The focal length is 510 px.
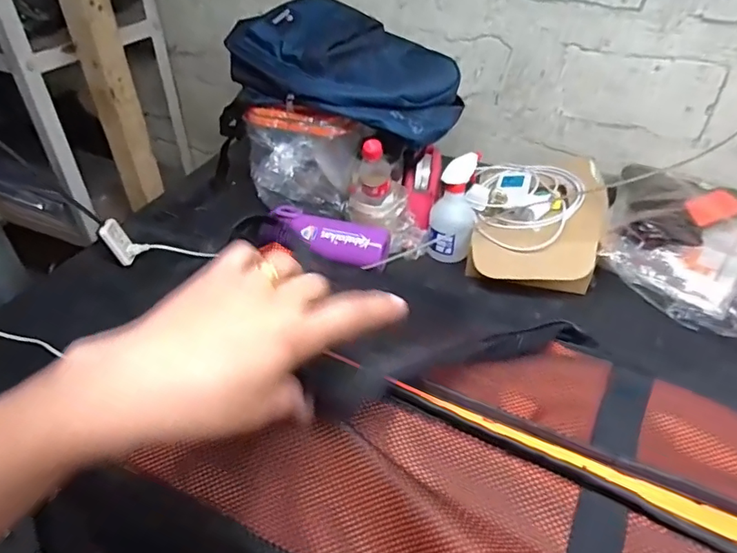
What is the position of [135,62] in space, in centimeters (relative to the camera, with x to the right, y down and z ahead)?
(-63.2, -57.7, 137.7)

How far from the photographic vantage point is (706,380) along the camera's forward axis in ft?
2.495

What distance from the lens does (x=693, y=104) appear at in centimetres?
101.2

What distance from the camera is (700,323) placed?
0.782m

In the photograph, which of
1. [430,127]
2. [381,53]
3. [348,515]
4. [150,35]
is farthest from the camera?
[150,35]

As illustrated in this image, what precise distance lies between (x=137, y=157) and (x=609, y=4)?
1064 millimetres

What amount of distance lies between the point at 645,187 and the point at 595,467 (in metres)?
0.816

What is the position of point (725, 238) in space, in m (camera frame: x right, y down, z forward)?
(0.620, -0.067, 0.884)

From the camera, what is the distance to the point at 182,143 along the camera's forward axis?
1612 millimetres

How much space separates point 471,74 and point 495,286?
1.817 feet

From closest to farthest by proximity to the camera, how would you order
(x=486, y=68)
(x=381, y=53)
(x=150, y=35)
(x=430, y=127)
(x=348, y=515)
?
(x=348, y=515) < (x=430, y=127) < (x=381, y=53) < (x=486, y=68) < (x=150, y=35)

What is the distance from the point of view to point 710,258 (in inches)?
33.10

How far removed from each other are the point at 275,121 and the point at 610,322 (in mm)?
670

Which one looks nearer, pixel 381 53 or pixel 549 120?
pixel 381 53

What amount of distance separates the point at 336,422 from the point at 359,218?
0.633 metres

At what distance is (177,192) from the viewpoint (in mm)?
1147

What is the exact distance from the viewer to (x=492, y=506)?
0.281 metres

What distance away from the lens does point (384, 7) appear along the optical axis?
1162mm

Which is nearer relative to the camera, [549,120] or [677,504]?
[677,504]

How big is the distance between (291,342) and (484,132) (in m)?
1.069

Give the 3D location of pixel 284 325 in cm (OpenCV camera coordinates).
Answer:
(-4.1, 2.4, 25.1)

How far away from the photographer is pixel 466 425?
11.92 inches

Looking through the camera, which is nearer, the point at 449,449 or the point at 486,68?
the point at 449,449
